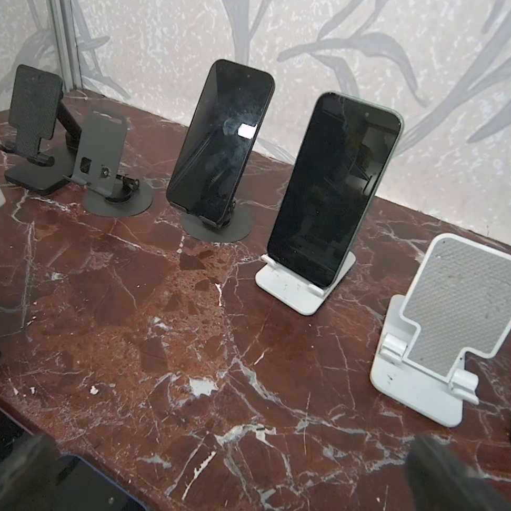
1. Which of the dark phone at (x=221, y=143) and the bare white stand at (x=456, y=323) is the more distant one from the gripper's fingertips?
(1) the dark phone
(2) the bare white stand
1
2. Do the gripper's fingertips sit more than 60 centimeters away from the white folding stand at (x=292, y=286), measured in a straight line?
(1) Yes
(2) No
2
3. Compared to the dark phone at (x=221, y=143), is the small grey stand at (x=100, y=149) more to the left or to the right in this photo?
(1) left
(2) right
1
